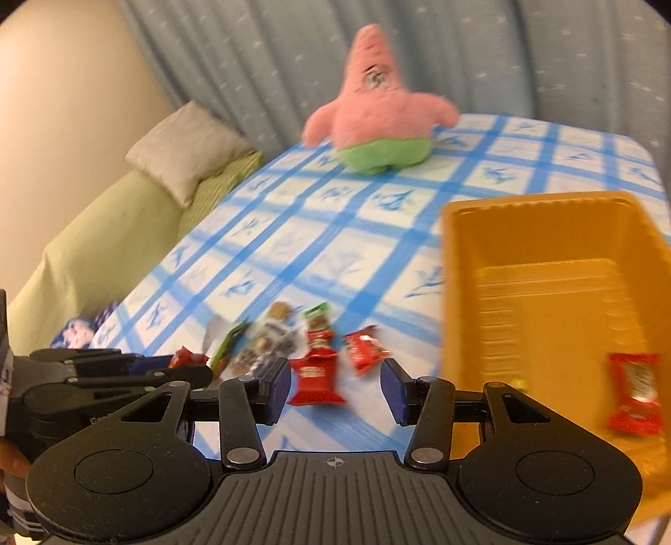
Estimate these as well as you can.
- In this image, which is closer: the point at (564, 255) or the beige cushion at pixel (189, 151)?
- The point at (564, 255) is in front.
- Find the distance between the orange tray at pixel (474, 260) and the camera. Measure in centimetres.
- Close to 28.0cm.
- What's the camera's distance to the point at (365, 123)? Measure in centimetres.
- Around 40.9cm.
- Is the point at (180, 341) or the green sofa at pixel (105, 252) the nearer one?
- It's the point at (180, 341).
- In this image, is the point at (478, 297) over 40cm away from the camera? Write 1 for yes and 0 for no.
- 0
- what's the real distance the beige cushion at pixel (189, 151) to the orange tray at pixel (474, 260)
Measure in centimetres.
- ~124.6cm
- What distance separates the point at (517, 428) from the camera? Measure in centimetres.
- Looks like 6.1cm.
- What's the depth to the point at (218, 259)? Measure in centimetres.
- That's 49.6cm.
